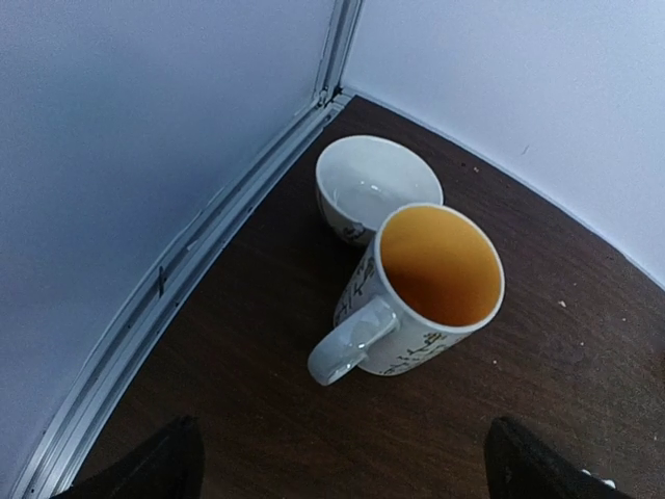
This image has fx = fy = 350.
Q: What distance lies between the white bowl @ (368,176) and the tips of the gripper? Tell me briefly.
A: Right now, the white bowl @ (368,176) is 28.9 centimeters from the gripper tips.
